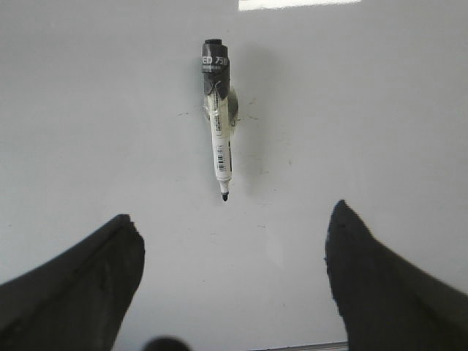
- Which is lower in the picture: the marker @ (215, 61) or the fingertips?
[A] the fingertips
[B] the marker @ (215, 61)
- [A]
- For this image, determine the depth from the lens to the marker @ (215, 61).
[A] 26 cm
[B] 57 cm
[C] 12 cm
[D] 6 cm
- [A]
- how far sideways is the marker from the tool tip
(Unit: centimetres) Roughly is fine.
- left: 1 cm
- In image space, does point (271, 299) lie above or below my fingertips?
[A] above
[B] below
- [B]
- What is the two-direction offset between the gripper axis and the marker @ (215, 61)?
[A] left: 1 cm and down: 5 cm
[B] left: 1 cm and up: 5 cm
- [B]
